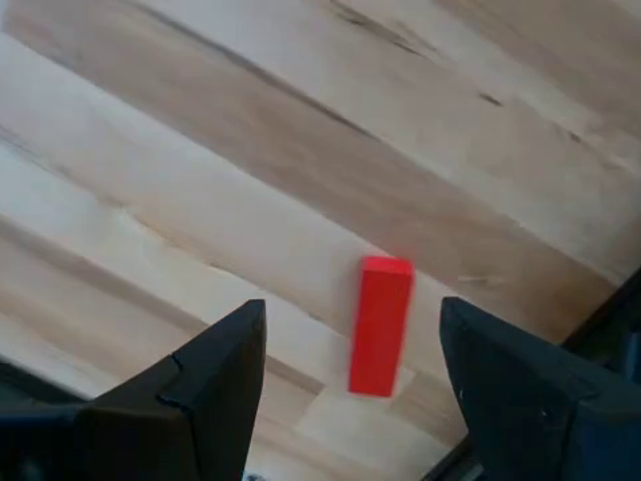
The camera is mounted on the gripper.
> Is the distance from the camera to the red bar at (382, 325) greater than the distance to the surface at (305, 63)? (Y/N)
Y
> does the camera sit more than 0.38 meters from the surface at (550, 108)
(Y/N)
N
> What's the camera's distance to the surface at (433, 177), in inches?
7.6 inches
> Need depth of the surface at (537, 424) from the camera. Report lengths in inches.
2.6 inches
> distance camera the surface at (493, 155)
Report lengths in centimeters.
18.7 centimeters
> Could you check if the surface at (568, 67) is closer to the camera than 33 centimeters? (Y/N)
Y
